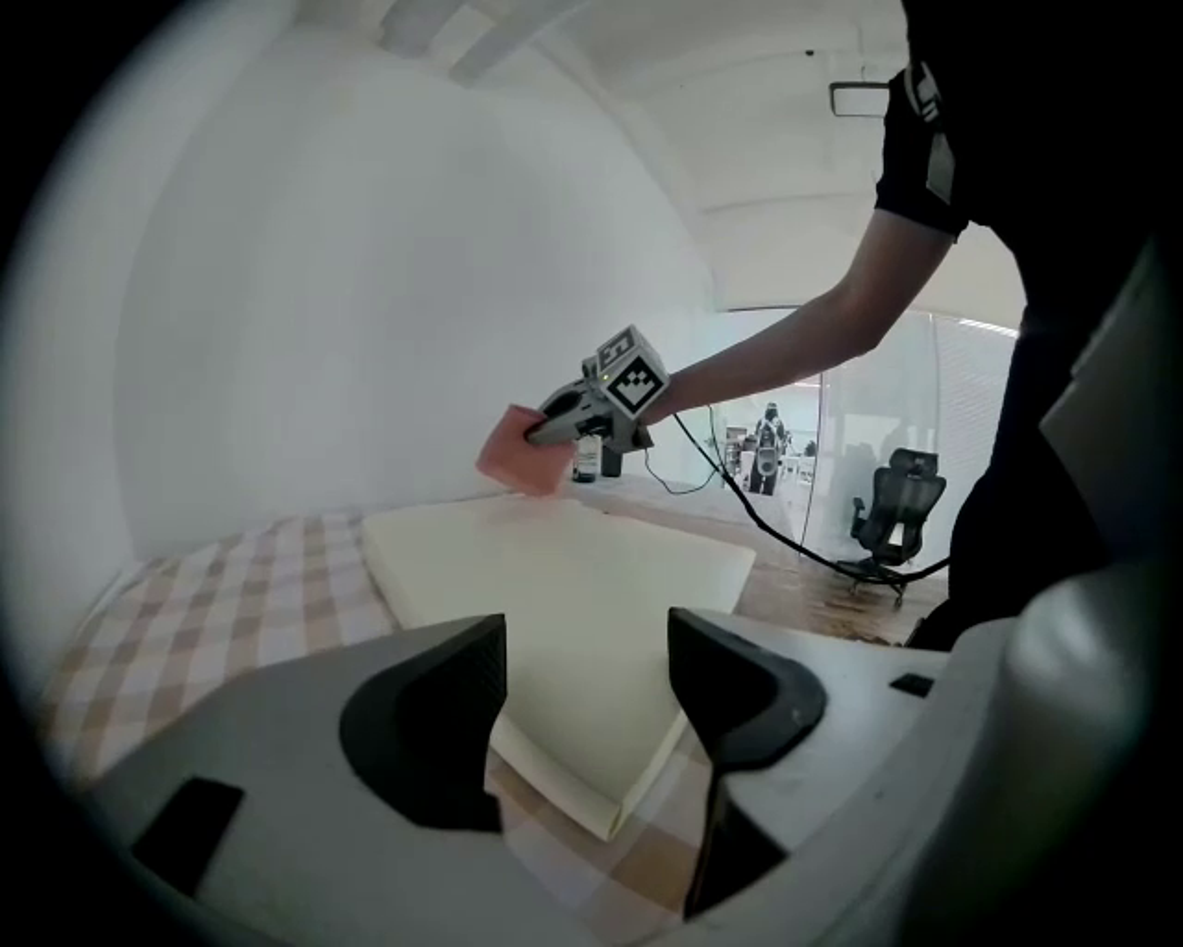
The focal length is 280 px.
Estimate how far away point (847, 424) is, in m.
2.011
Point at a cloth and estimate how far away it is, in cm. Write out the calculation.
Location: (520, 452)
Edges: (490, 433), (566, 471)
Size in pixels = √((566 - 490)² + (471 - 433)²) = 85 px
Real size ≈ 12.0 cm
Distance from the camera = focal length × real size / size in pixels = 280 × 12.0 / 85 = 39.5 cm
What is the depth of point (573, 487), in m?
0.807
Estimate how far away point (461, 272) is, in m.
0.513
